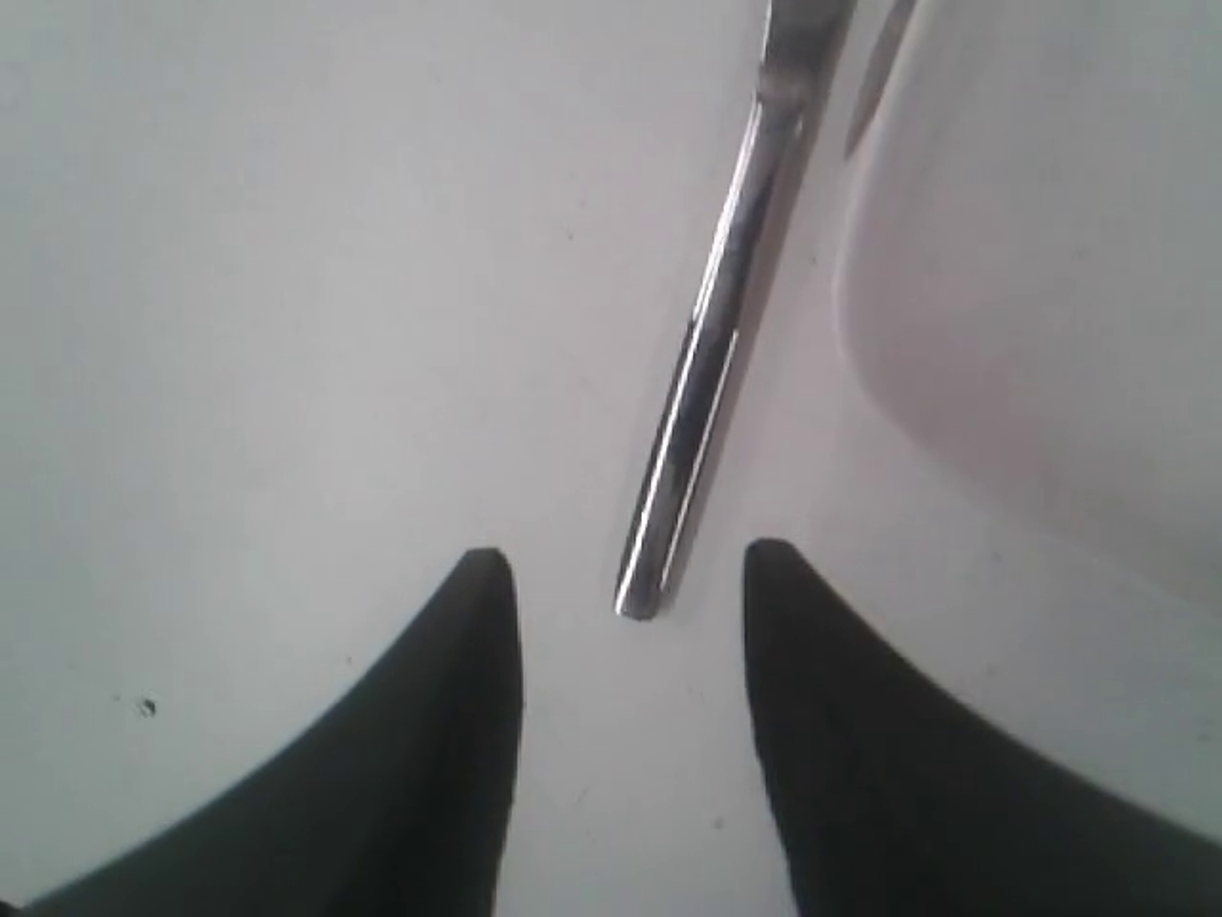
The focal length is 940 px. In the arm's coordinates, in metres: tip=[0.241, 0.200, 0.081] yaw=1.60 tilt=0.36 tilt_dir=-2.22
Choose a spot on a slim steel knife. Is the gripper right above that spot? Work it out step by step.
Slim steel knife: pixel (716, 365)
Where the gripper would land: (710, 546)
Error right in the image: about 0.000 m
Error up in the image: about 0.036 m
Image right, in the arm's axes = (cos(yaw), sin(yaw)) = (cos(1.60), sin(1.60)) = (-0.029, 1.000)
Image up, in the arm's axes = (-sin(yaw), cos(yaw)) = (-1.000, -0.029)
Move = error right * image right + error up * image up = 0.000 * (-0.029, 1.000) + 0.036 * (-1.000, -0.029) = (-0.036, -0.001) m
New position = tip + move = (0.241, 0.200) + (-0.036, -0.001) = (0.205, 0.199) m
Distance to move = sqrt((-0.036)^2 + (-0.001)^2) = 0.036 m
Lined up (within 0.02 m)? 0.036 >= 0.02, so no
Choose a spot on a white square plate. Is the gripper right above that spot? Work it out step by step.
White square plate: pixel (1051, 287)
Where the gripper would land: (710, 546)
Error right in the image: about 0.059 m
Error up in the image: about 0.051 m
Image right, in the arm's axes = (cos(yaw), sin(yaw)) = (cos(1.60), sin(1.60)) = (-0.029, 1.000)
Image up, in the arm's axes = (-sin(yaw), cos(yaw)) = (-1.000, -0.029)
Move = error right * image right + error up * image up = 0.059 * (-0.029, 1.000) + 0.051 * (-1.000, -0.029) = (-0.053, 0.058) m
New position = tip + move = (0.241, 0.200) + (-0.053, 0.058) = (0.188, 0.258) m
Distance to move = sqrt((-0.053)^2 + 0.058^2) = 0.079 m
Lined up (within 0.02 m)? 0.079 >= 0.02, so no
